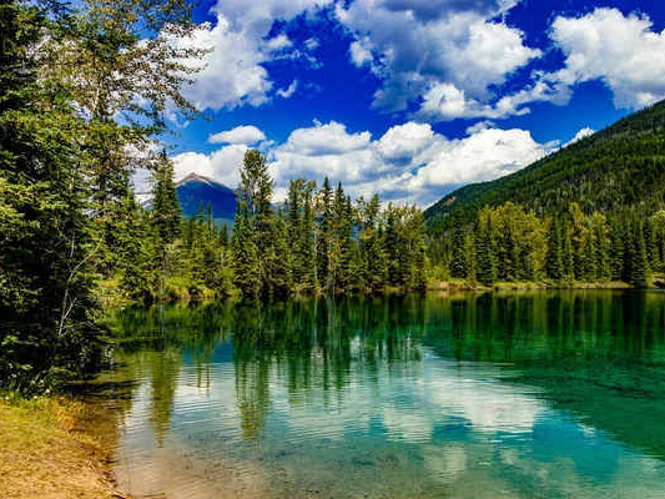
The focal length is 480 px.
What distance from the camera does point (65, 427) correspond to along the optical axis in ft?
38.0

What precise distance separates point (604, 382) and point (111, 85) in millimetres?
22408

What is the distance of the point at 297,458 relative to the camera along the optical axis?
36.9 ft

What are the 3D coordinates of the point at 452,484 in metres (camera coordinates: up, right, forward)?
(-4.84, 2.46, 9.97)

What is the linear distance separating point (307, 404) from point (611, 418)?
9372 mm

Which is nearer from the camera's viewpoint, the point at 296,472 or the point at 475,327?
the point at 296,472

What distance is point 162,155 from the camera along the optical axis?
65.7 feet

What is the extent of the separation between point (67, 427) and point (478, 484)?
9.62 meters

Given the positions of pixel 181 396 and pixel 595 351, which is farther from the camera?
pixel 595 351

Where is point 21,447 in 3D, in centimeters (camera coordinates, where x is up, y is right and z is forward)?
(-366, -575, 891)

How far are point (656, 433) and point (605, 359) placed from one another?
11.8 meters

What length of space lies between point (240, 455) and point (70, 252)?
28.1 ft

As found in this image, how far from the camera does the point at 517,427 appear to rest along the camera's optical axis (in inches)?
547

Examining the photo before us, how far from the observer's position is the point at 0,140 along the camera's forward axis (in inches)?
490

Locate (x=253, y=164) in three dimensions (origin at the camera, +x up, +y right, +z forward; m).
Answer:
(13.15, -12.13, 74.48)

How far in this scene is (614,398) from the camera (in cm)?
1689

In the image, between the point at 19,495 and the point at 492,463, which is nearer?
the point at 19,495

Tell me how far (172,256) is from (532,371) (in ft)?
175

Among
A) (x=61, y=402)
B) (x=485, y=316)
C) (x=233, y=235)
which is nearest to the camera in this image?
(x=61, y=402)

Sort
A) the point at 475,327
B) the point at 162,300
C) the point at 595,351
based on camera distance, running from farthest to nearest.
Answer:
1. the point at 162,300
2. the point at 475,327
3. the point at 595,351

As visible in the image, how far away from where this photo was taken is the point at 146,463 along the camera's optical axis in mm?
10612

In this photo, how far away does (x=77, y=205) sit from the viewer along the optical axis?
583 inches

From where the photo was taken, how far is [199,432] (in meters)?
13.0
